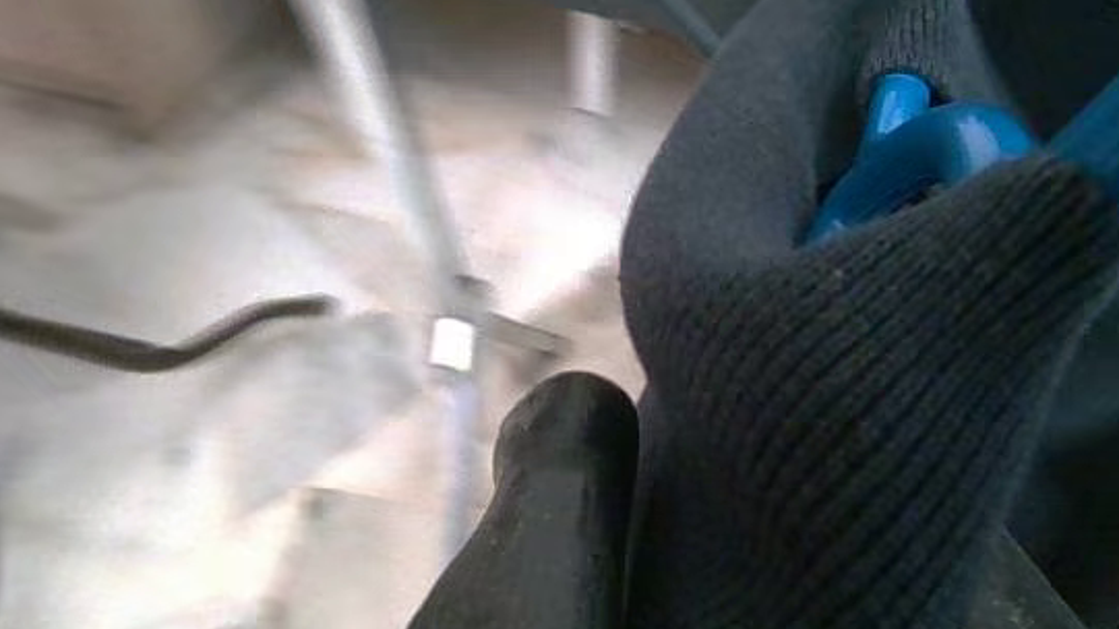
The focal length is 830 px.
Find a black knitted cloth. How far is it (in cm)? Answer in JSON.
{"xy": [844, 404], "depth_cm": 5.4}
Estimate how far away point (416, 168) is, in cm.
46.5
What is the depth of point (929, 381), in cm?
5.4
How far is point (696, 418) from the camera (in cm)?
6.3
